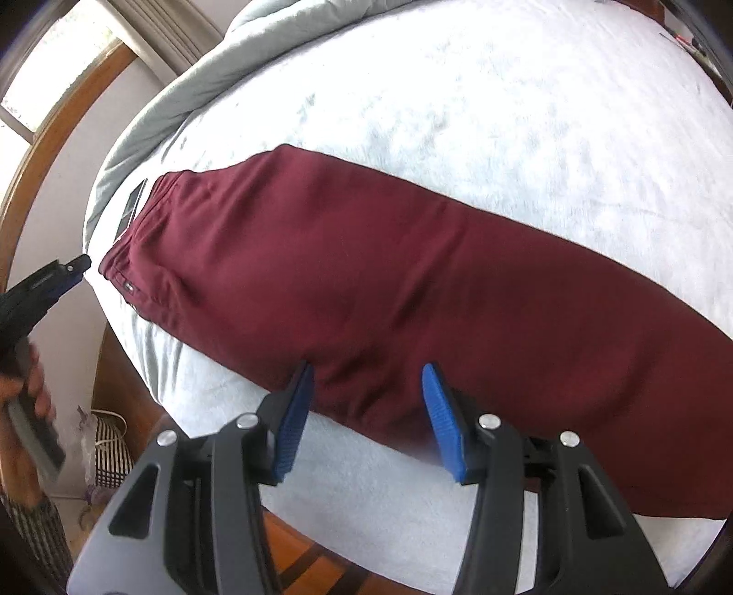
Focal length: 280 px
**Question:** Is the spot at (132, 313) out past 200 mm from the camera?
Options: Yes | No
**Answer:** Yes

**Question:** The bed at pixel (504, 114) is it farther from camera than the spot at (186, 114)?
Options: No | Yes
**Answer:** No

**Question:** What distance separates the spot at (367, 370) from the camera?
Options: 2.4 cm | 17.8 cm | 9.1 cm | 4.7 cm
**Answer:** 17.8 cm

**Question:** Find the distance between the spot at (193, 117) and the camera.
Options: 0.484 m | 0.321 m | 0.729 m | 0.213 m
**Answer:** 0.484 m

